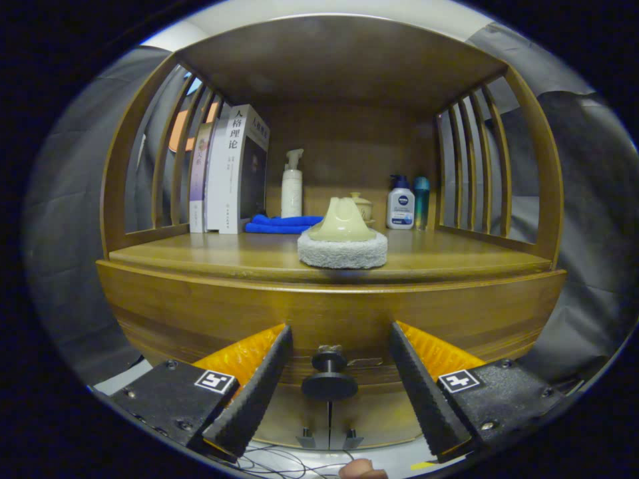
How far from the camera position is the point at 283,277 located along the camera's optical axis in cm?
14.4

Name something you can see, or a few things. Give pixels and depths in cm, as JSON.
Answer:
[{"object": "wooden desk", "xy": [176, 257], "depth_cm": 16.6}, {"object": "folded blue cloth", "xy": [283, 223], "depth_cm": 34.6}]

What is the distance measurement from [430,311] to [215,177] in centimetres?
37.3

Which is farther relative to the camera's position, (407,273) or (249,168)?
(249,168)

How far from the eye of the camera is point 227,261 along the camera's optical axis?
16.2 cm

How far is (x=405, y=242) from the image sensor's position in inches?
10.45

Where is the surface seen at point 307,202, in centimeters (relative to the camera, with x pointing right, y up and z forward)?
(-2.9, 9.6, 48.3)

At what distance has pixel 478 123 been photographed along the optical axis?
25.2 cm

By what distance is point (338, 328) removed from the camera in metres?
0.14

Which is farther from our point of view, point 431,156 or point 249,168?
point 431,156

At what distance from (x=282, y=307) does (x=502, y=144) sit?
15.44 inches

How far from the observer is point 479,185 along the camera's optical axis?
0.30m

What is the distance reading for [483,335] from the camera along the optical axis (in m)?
0.13

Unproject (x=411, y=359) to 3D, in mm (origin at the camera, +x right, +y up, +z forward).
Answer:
(46, -72, 86)

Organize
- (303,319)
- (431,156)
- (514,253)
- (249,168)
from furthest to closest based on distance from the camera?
(431,156), (249,168), (514,253), (303,319)

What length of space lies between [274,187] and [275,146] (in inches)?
4.73

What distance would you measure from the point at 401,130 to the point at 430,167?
13.0 cm

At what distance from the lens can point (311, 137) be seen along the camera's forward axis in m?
0.46
